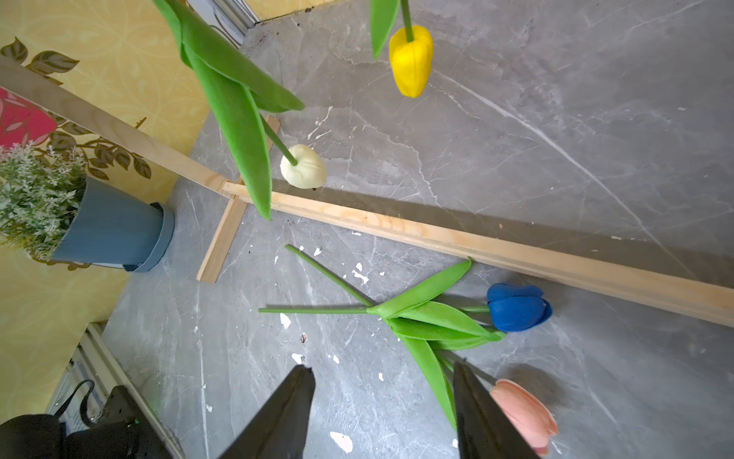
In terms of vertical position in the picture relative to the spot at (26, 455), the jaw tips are further up.
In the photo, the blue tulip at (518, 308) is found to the right of the gripper.
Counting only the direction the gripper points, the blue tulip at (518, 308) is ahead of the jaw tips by 8.3 centimetres.
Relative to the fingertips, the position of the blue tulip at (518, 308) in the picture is higher.
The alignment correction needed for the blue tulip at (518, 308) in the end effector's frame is 10.3 centimetres to the right and 4.3 centimetres down.
